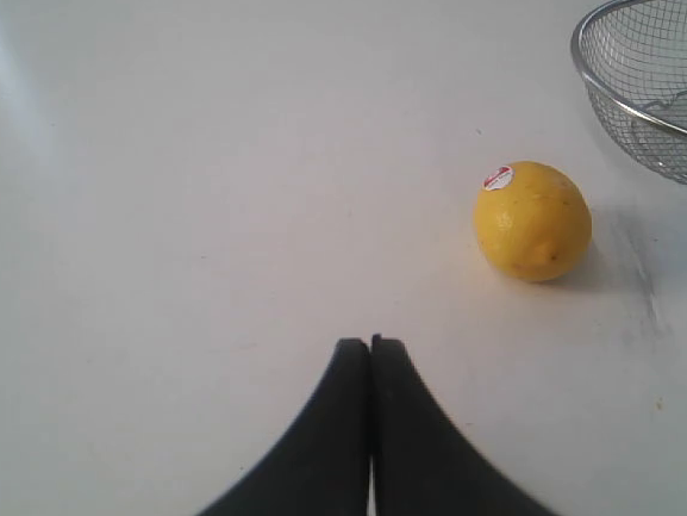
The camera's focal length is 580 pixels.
Left or right of the gripper: the small red-and-white sticker located at (499, 179)? right
how far ahead along the gripper direction is the small red-and-white sticker located at (499, 179) 17.5 centimetres
